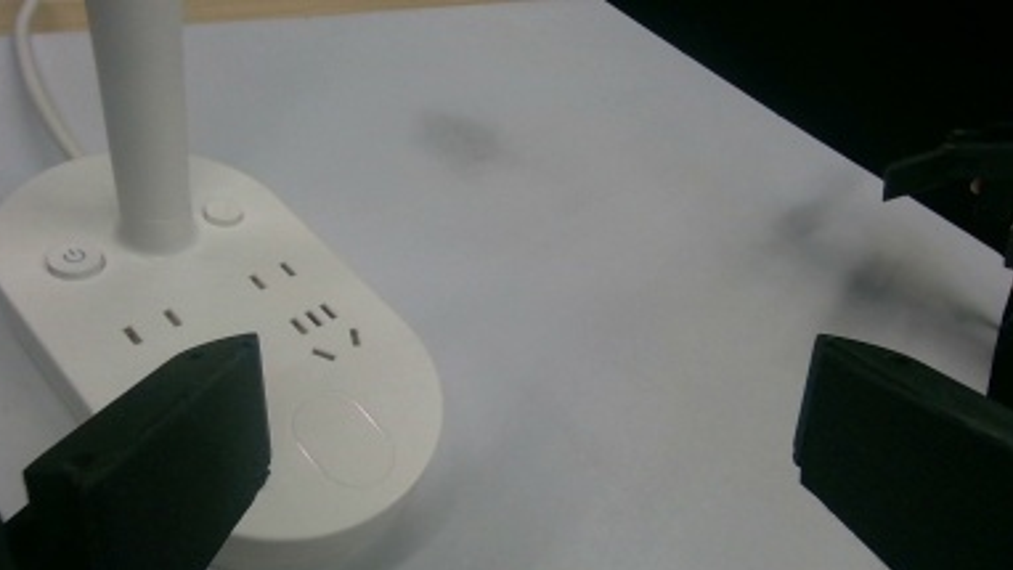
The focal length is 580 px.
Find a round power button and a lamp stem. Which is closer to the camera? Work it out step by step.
Round power button: at (75, 261), depth ≈ 18.4 cm
Lamp stem: at (147, 120), depth ≈ 16.4 cm
Depths: 16.4 < 18.4
Closer: lamp stem
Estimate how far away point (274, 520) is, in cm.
15.7
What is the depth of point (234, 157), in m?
0.293
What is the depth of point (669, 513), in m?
0.238
